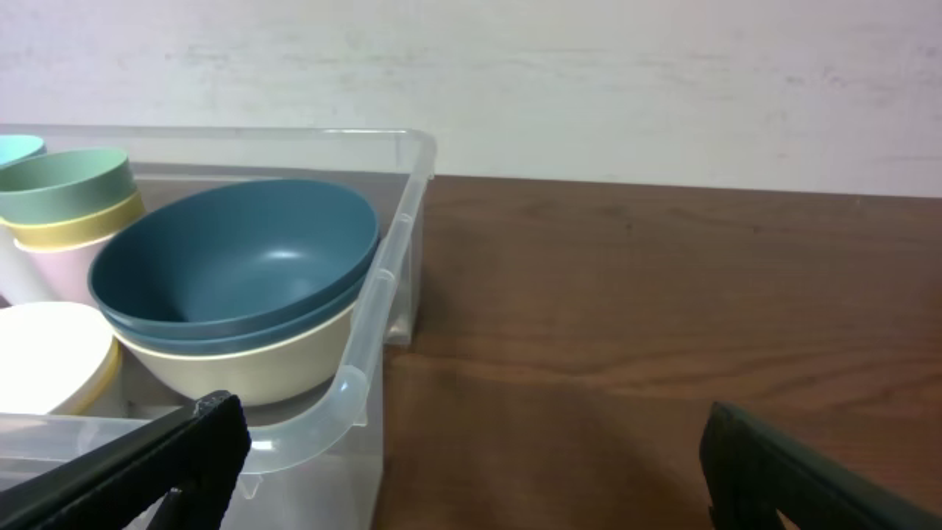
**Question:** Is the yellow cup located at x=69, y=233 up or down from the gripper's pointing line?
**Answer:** down

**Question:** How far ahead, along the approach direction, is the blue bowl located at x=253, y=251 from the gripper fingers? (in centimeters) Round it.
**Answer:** 26

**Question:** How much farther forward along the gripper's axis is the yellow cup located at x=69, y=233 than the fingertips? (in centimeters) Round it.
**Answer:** 19

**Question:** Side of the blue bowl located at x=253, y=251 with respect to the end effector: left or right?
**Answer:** left

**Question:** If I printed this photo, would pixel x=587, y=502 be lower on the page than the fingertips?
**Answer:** yes

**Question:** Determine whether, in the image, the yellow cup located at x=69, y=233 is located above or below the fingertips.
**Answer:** above

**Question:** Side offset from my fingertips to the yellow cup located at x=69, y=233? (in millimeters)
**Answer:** 239 to the left

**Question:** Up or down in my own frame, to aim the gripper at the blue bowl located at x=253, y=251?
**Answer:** down

